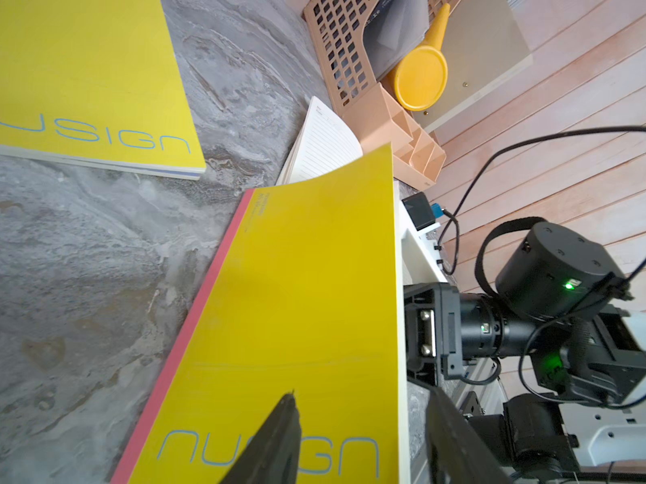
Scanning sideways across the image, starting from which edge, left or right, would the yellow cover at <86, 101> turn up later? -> right
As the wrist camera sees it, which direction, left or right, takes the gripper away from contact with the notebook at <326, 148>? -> right
